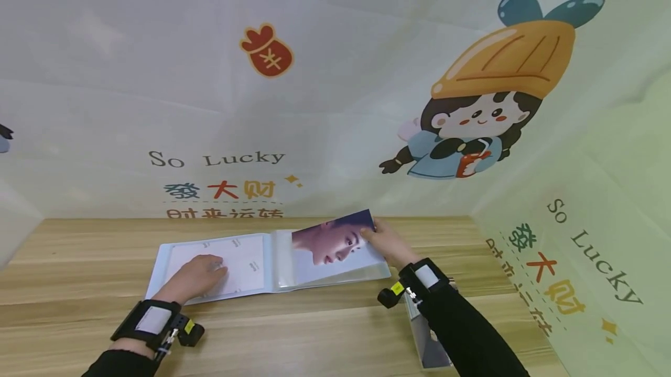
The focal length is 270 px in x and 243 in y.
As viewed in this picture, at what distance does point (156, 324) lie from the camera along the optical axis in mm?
341

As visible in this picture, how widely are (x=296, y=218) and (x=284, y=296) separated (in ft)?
0.686

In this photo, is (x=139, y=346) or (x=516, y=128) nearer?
(x=139, y=346)

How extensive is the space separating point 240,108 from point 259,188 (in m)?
0.229

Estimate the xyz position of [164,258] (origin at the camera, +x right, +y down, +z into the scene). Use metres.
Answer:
(-0.357, 0.158, 0.539)

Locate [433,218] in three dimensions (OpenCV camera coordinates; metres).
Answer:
(0.235, 0.090, 0.711)

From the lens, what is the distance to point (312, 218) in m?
0.672

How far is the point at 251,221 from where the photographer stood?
0.643 meters

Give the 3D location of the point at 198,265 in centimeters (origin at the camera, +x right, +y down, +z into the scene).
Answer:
(-24.0, 14.5, 44.9)

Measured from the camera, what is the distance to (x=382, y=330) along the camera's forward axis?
503 mm

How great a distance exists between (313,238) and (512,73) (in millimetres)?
465

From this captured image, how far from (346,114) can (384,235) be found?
0.240 meters

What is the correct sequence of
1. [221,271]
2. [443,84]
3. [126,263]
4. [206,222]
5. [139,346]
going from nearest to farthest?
[139,346] < [443,84] < [221,271] < [126,263] < [206,222]

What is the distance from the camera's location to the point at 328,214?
65.9cm

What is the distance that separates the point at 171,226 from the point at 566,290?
0.815 metres

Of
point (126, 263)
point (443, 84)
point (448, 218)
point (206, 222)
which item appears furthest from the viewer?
point (448, 218)

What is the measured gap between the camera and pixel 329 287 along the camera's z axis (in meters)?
0.554

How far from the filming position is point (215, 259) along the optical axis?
1.642ft

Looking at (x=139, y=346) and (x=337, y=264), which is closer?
(x=139, y=346)

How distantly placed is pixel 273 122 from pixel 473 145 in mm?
379

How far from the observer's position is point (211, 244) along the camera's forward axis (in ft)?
1.883

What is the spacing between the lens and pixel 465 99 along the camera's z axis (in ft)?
1.397
